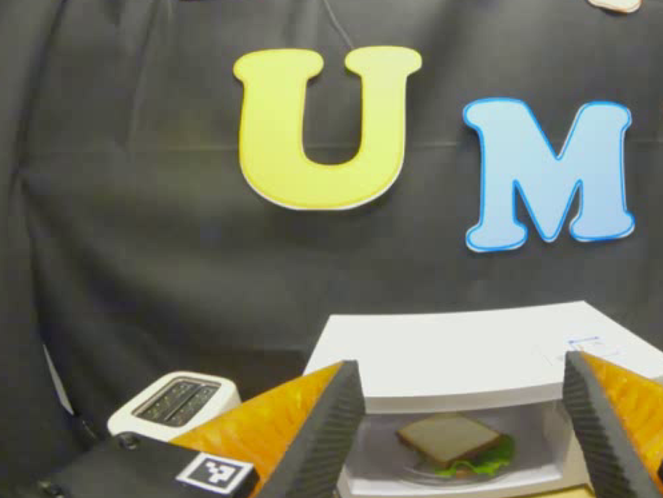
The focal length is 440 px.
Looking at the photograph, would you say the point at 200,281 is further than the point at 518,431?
Yes

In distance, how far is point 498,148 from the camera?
2.348 feet

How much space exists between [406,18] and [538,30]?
0.278m

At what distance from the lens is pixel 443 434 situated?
1.928 ft

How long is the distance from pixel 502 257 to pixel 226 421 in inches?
28.22

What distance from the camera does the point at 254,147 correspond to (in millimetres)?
744

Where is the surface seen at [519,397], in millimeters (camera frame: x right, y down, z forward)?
(187, 192, 407)

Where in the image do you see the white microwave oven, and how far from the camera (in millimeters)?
[476, 350], 498 millimeters

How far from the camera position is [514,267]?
0.747m

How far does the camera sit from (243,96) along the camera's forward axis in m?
0.742

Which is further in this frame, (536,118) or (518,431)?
(536,118)

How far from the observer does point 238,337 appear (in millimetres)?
772

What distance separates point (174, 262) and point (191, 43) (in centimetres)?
47.6

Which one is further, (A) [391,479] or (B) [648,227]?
(B) [648,227]

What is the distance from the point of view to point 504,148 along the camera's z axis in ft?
2.345

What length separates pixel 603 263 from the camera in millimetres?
726

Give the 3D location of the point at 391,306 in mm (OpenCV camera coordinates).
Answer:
(104, 118, 762)

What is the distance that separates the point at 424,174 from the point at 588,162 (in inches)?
13.10

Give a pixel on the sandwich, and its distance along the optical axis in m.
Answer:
(450, 442), 0.568 m
